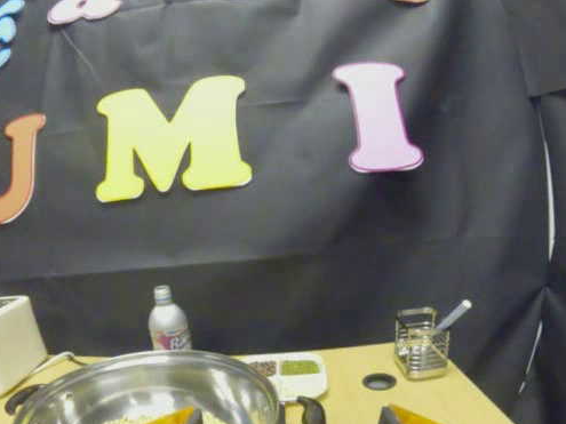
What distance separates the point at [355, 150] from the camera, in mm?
805
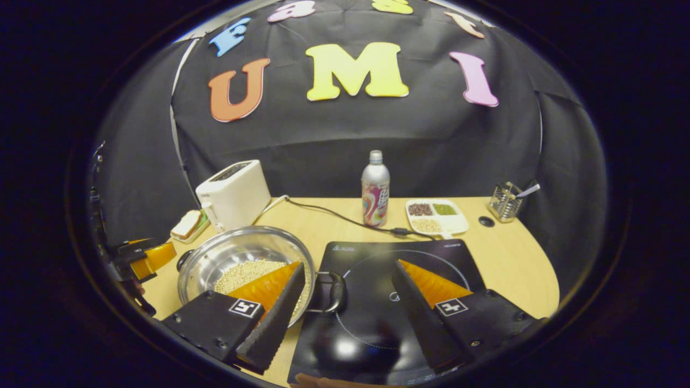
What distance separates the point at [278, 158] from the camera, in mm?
649
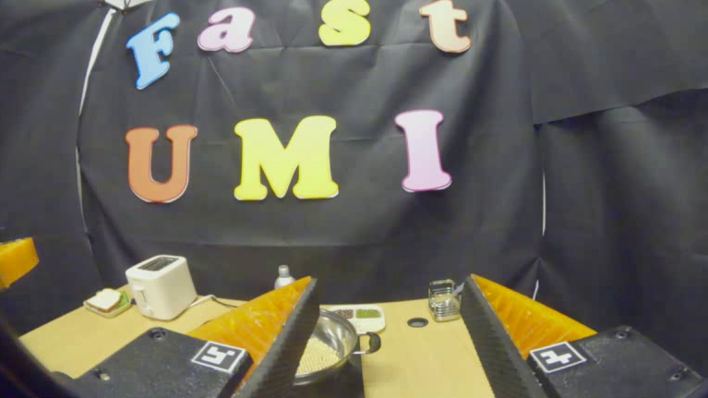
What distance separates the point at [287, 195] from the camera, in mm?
1004
